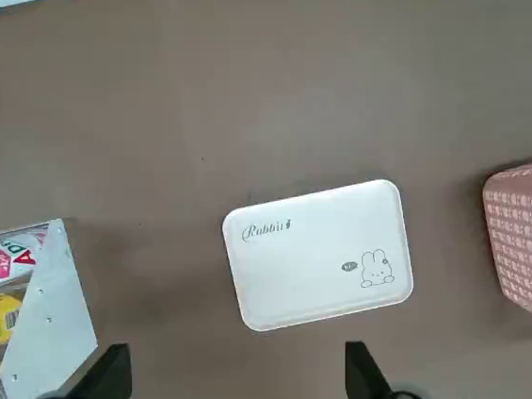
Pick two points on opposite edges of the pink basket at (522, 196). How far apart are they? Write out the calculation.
True size ≈ 22.4 cm
Edge pixels: (522, 165), (522, 306)
Size in the image = 306 - 165 = 141 px
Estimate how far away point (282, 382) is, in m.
0.661
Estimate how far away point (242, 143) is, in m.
0.611
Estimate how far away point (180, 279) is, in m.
0.635
